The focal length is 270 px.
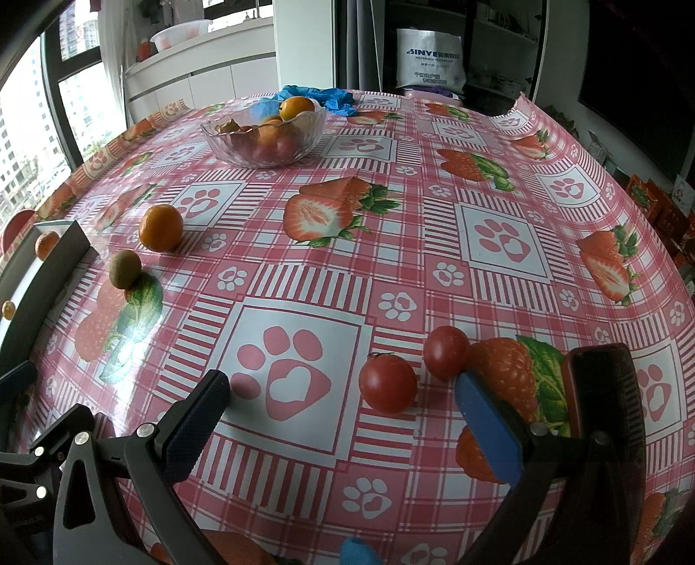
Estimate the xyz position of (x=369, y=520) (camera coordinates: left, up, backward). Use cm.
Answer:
(-1.1, -8.7, -7.7)

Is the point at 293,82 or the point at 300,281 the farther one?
the point at 293,82

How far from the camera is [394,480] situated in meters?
0.087

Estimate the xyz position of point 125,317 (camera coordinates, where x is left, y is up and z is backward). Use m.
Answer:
(0.140, -0.013, -0.131)

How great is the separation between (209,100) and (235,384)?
1625 mm

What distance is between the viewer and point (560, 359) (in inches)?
4.39

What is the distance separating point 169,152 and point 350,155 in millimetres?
283

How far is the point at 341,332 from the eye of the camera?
12.6 cm

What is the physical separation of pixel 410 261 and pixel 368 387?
85 mm

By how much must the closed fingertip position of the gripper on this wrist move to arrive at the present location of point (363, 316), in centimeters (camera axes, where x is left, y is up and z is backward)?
(-1.0, 2.7, -0.2)

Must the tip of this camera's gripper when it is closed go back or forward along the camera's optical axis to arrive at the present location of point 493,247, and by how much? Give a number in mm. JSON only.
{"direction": "forward", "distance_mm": 32}

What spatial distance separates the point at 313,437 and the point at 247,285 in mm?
89

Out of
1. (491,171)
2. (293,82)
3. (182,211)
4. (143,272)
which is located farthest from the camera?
(293,82)

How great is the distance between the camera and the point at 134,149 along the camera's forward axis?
348mm

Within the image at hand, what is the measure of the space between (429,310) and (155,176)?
13.30 inches

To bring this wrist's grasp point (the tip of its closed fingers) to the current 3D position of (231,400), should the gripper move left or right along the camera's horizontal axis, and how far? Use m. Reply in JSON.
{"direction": "left", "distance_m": 0.050}

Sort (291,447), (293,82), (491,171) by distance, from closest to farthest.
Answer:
(291,447) < (491,171) < (293,82)

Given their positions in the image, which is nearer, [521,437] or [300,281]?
[521,437]

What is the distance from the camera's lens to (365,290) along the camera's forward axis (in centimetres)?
14.1

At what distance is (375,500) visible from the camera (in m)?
0.082

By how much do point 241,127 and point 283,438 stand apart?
0.276 m

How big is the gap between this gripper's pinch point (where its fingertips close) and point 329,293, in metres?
0.040

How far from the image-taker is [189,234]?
0.571ft

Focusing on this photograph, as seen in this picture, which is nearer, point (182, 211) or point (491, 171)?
point (182, 211)

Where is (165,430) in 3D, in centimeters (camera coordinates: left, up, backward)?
(5.4, -4.1, -6.1)

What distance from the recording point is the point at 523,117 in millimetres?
314

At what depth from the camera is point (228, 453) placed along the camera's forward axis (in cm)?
9.2
